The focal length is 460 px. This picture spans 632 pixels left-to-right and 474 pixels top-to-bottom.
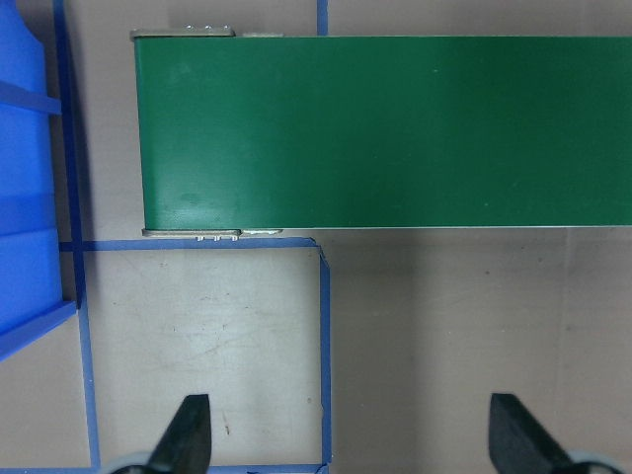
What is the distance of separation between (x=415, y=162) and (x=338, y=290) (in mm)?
153

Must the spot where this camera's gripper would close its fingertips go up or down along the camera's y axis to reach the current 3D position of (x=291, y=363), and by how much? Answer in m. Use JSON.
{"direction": "down", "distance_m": 0.069}

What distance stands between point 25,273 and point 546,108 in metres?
0.449

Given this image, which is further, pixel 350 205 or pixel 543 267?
pixel 543 267

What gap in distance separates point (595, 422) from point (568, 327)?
11.0 cm

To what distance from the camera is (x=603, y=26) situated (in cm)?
42.4

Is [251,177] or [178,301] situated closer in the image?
[251,177]

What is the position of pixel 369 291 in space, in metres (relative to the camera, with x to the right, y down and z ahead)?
(0.051, 0.052, 0.454)

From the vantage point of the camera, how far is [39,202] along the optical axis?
409 mm

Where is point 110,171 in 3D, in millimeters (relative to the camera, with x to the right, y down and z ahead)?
(-198, -64, 434)

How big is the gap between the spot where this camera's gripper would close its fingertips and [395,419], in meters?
0.344

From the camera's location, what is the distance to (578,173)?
1.220ft

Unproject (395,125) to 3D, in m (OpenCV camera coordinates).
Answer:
(0.061, -0.090, 0.364)

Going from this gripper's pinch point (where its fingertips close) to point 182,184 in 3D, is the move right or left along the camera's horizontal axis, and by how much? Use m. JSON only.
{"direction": "left", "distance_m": 0.122}

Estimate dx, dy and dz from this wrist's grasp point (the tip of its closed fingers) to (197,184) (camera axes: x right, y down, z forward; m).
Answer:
(-0.109, -0.101, 0.208)

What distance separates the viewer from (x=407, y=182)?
370 millimetres

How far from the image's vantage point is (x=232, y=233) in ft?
1.219

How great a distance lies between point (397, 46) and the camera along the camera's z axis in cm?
35.6

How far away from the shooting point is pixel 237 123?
14.26 inches

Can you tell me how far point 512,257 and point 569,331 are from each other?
0.099 m

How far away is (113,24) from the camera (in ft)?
1.367

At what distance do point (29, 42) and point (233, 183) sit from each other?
21.9cm

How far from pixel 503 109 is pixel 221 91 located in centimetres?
22.3

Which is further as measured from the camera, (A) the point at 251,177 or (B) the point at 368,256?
(B) the point at 368,256

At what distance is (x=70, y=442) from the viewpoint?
0.471m
